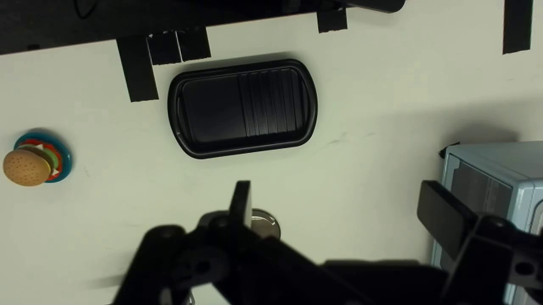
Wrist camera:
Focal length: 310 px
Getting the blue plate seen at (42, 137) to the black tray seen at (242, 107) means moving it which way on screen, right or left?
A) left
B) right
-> B) right
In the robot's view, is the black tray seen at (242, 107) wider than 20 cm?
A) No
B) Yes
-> A) No
